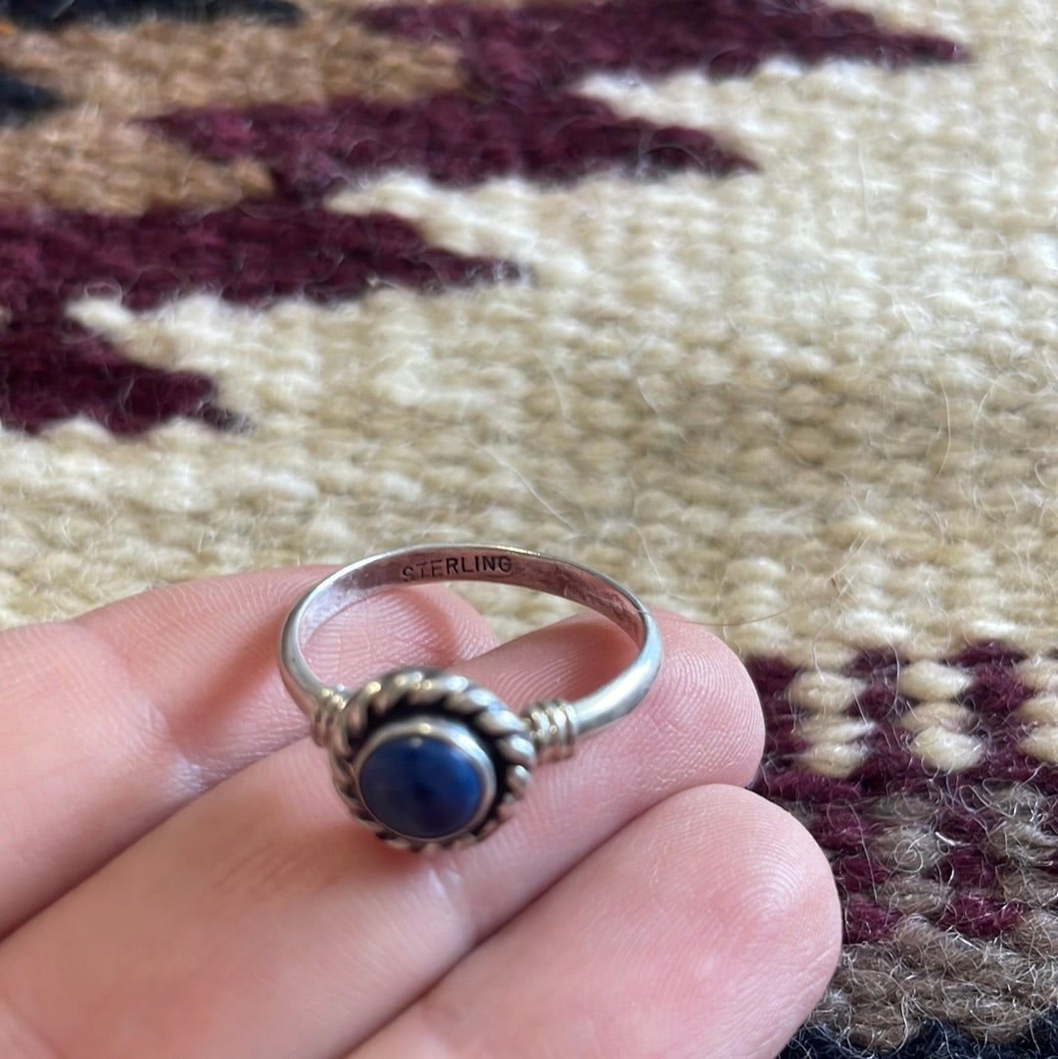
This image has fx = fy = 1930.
range to the bezel setting:
0.097 metres.
the silver ring located at (442, 716) real width:
0.018 metres.
the silver ring located at (442, 716) range from camera:
0.097 metres.
